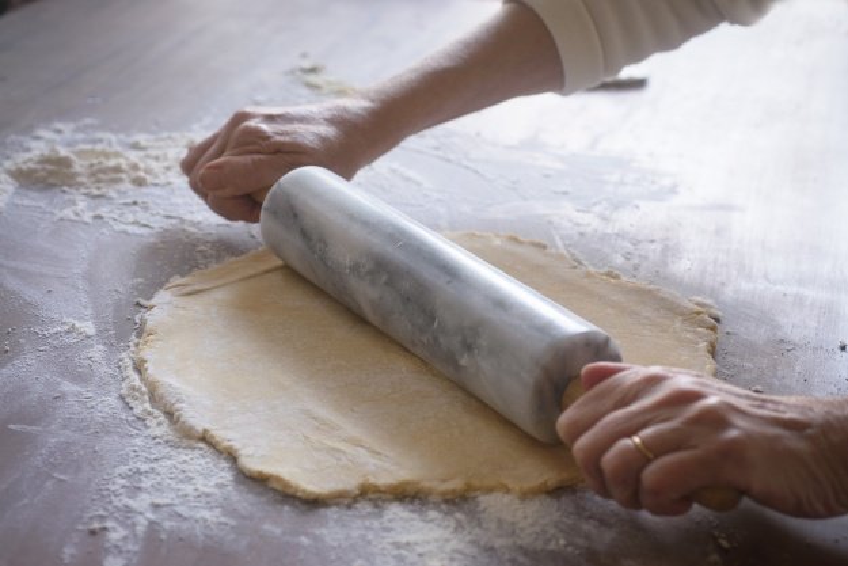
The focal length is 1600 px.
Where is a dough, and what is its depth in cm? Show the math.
Location: (368, 384)
Opposite edges: (148, 384), (714, 368)
Size in pixels = √((714 − 148)² + (384 − 368)²) = 566 px
Physical size ≈ 35.2 cm
Depth = focal length × physical size / size in pixels = 1600 × 35.2 / 566 = 99.5 cm
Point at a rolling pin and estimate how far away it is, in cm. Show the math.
Location: (434, 297)
Opposite edges: (269, 194), (567, 382)
Size in pixels = √((567 − 269)² + (382 − 194)²) = 352 px
Physical size ≈ 21.6 cm
Depth = focal length × physical size / size in pixels = 1600 × 21.6 / 352 = 98.2 cm
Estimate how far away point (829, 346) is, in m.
1.043
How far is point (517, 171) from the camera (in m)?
1.279
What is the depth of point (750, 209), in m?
1.212
